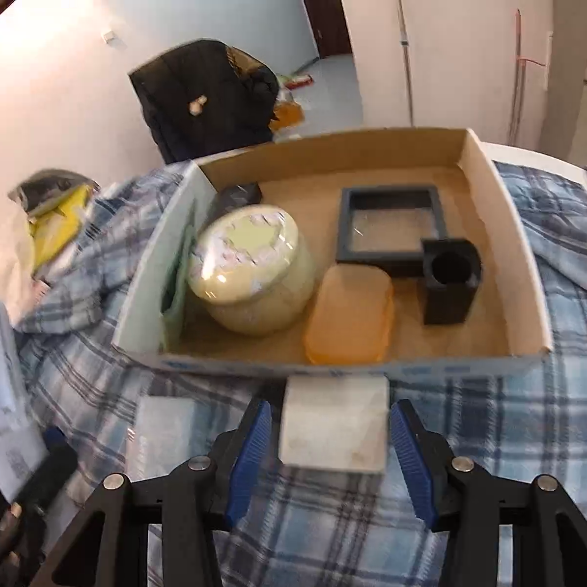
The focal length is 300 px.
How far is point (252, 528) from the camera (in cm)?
13.1
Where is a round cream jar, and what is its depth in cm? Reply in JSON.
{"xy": [249, 270], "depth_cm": 14.5}
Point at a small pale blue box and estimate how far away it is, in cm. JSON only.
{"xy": [165, 430], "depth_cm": 14.6}
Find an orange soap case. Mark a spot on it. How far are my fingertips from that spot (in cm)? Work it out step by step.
Where the fingertips would meet: at (329, 411), depth ≈ 12.9 cm
Orange soap case: at (348, 316), depth ≈ 15.5 cm
Ahead = object depth − fingertip depth = 15.5 − 12.9 = 2.6 cm
Right of the fingertips ≈ 1.0 cm
Down from the fingertips ≈ -4.3 cm
Straight-line distance = √(ahead² + right² + down²) = √(2.6² + 1.0² + (-4.3)²) = 5.1 cm
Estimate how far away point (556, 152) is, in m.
0.81
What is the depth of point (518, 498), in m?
0.06
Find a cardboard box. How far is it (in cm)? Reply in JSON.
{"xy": [529, 274], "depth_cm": 12.4}
